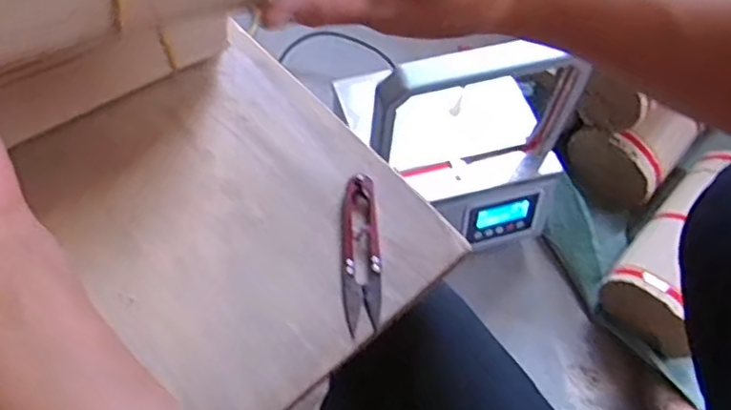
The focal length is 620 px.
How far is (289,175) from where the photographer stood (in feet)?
1.375

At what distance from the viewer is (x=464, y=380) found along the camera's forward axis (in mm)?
455

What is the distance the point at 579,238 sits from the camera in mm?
957

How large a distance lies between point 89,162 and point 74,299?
0.670 ft

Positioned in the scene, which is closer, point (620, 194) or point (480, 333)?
point (480, 333)

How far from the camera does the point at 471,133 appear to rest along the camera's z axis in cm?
86.7

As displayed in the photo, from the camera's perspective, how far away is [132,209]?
40.8cm

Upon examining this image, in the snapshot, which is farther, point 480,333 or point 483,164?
point 483,164

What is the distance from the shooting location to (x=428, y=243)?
0.392 m

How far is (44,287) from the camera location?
240 mm

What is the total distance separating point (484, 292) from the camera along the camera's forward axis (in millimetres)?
910

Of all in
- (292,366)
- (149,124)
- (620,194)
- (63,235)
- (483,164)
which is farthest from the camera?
(620,194)

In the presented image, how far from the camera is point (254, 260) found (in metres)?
0.388

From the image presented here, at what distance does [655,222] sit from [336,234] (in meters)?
0.710

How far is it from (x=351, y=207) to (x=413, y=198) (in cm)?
4.1

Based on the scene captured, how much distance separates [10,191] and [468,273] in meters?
0.737

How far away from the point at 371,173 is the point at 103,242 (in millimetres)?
178

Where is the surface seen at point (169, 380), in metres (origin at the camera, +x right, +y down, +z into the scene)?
(-0.110, 0.099, 0.346)

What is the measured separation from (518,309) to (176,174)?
633mm

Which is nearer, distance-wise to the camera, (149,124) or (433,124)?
(149,124)

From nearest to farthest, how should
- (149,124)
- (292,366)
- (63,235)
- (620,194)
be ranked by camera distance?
(292,366) < (63,235) < (149,124) < (620,194)

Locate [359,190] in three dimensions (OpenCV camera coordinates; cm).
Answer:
(-0.4, -1.0, 40.1)

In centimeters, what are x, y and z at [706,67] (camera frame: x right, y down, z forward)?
(15.8, -6.4, 28.5)
